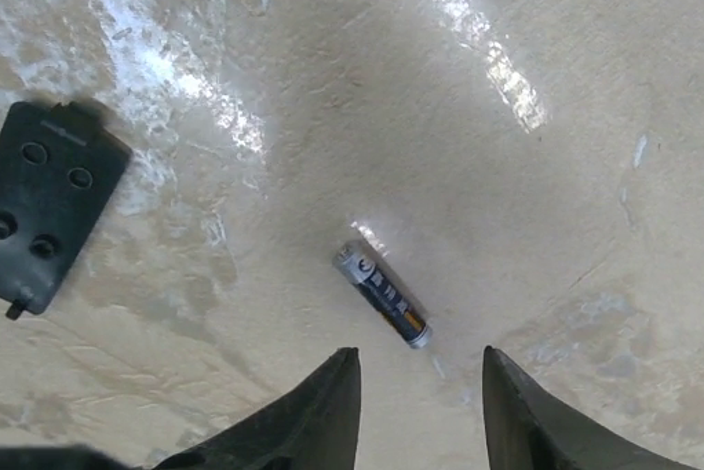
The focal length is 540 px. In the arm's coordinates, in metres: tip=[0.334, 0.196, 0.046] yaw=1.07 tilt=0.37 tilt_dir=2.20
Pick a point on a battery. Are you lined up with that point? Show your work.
Battery: pixel (354, 262)
Going straight down, the gripper lands at: (406, 299)
Error right in the image: about -0.016 m
Error up in the image: about 0.014 m
Image right, in the arm's axes = (cos(yaw), sin(yaw)) = (cos(1.07), sin(1.07)) = (0.480, 0.877)
Image up, in the arm's axes = (-sin(yaw), cos(yaw)) = (-0.877, 0.480)
Move = error right * image right + error up * image up = -0.016 * (0.480, 0.877) + 0.014 * (-0.877, 0.480) = (-0.020, -0.007) m
New position = tip + move = (0.334, 0.196) + (-0.020, -0.007) = (0.314, 0.189) m
Distance to move = sqrt((-0.020)^2 + (-0.007)^2) = 0.021 m
Lined up (within 0.02 m)? 0.021 >= 0.02, so no
